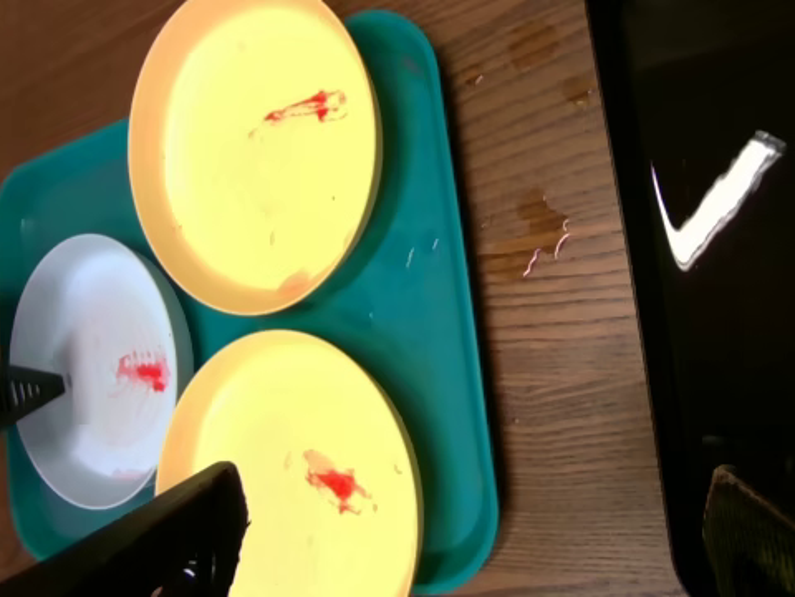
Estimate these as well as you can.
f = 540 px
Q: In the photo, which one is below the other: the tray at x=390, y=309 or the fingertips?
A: the fingertips
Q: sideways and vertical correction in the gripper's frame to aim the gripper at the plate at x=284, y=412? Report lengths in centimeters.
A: left 10.9 centimeters, down 11.7 centimeters
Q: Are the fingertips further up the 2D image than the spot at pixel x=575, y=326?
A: no
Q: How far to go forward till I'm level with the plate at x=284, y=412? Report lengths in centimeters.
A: 18.0 centimeters
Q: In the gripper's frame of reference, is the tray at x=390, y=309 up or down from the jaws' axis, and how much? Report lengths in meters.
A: down 0.055 meters
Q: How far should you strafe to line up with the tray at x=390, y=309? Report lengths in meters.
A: left 0.045 meters
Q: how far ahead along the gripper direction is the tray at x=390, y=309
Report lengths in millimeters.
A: 188 millimeters
